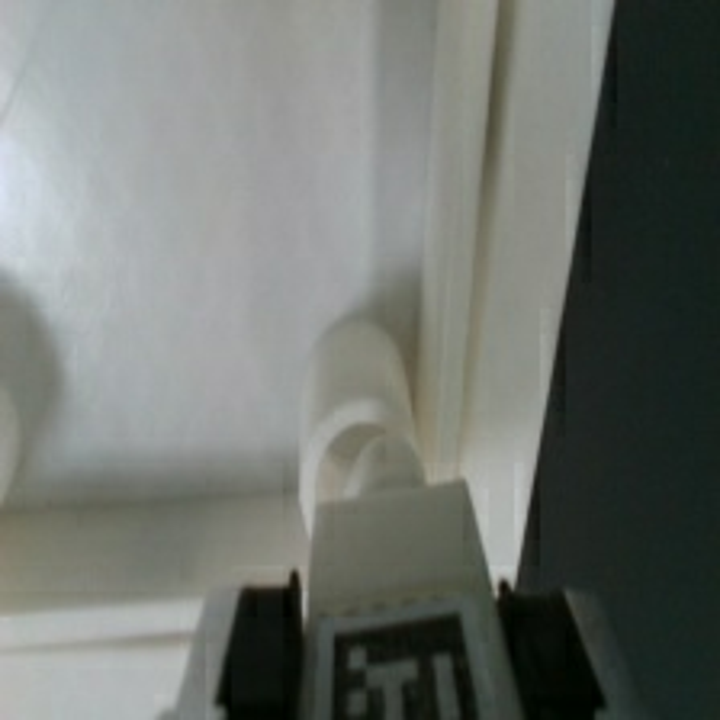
Prompt: How far from the spot at pixel [660, 143] is the spot at pixel [194, 85] in meters? A rough figure will do. Just the number.
Response: 0.13

Prompt: Depth to the spot at pixel [4, 435], please. Measure in meters. A rough figure will do. Just the number.
Response: 0.14

Prompt: Compare the spot at pixel [660, 143] with the spot at pixel [146, 69]: which one is closer to the camera?
Response: spot at pixel [146, 69]

Prompt: Find the distance between the spot at pixel [245, 310] and the spot at pixel [644, 316]. Measure in meters. A rough figure will do. Just the number.
Response: 0.12

Prompt: What's the depth of the spot at pixel [194, 85] in this frame in meters? A rough figure will do. Just the number.
Response: 0.13

Prompt: The spot at pixel [368, 326] and the spot at pixel [146, 69]: distance in meters? A rough figure will do. Just the number.
Response: 0.07

